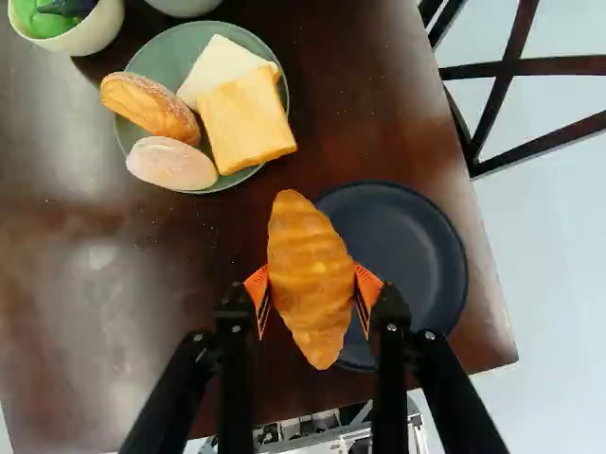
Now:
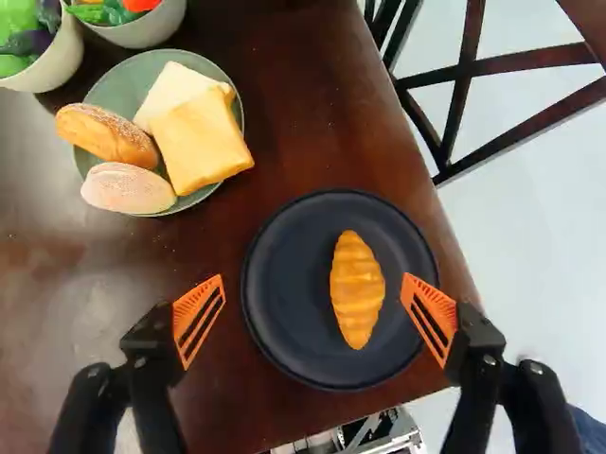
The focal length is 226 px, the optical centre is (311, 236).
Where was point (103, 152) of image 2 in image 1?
[150, 125]
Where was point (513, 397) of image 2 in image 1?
on the gripper
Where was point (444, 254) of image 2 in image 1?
[474, 253]
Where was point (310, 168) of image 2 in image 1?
[350, 157]
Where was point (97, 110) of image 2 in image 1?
[144, 80]
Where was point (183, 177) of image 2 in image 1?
[227, 157]
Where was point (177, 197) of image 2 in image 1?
[219, 176]
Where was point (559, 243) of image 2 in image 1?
[568, 249]
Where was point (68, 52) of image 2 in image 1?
[110, 16]
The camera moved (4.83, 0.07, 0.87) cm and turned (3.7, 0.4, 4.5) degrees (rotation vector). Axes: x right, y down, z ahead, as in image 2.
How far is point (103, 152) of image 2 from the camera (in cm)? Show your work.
Match in image 1: (150, 125)
Lens distortion: small
With the camera's turn undone = (150, 125) rotated by (-3.7, -0.4, -4.5) degrees = (145, 155)
Parallax in x = 145 - 103 = 42 px
Pixels from centre = 145 - 311 = -166 px
Depth = (focal length * move right - pixels from centre * move ahead) / parallax = (226 * 4.83 - (-166) * 0.87) / 42 = (1091.58 - (-144.42)) / 42 = 1236 / 42 = 29.4 cm
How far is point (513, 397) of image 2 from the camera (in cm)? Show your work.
Match in image 1: it moves with the camera, so can't triangulate
Depth: about 10.1 cm
